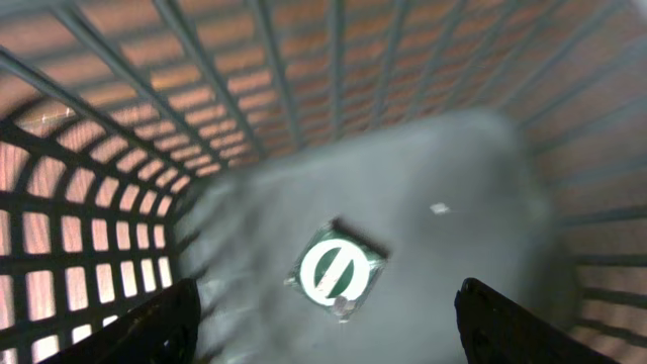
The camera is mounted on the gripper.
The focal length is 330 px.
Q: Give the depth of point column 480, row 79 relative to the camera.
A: I'd estimate 27.2 cm.
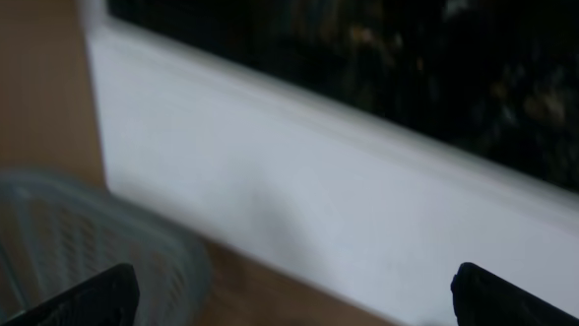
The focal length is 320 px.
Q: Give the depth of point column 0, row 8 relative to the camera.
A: I'd estimate 40.9 cm.
